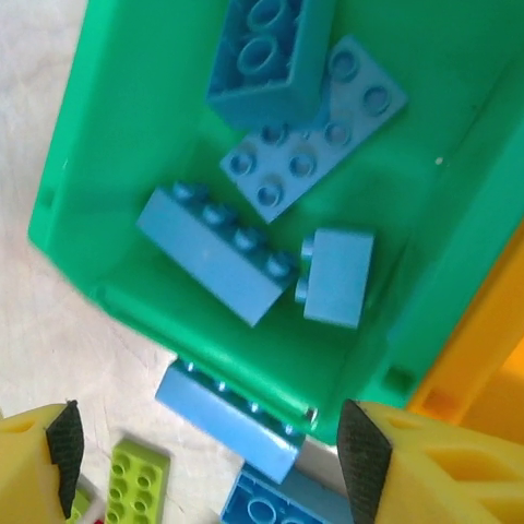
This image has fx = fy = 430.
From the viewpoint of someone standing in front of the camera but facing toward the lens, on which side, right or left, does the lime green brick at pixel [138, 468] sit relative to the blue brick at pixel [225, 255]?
Right.
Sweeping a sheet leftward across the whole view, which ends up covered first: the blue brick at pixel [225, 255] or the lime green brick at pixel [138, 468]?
The blue brick.
